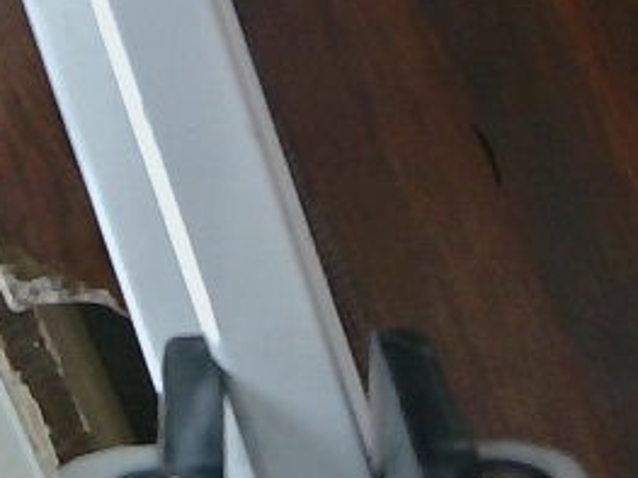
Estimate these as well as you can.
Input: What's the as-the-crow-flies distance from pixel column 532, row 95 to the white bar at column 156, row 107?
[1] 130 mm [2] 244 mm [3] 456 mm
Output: [1]
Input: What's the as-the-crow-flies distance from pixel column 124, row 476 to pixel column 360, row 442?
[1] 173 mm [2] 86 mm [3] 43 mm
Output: [3]
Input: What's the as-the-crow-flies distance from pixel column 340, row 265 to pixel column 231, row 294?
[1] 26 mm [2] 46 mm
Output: [2]
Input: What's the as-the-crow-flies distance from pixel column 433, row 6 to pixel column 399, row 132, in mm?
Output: 31 mm
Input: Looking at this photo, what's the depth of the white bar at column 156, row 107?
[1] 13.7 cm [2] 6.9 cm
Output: [1]
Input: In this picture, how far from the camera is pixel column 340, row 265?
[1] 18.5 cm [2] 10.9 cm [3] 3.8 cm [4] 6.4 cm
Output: [1]
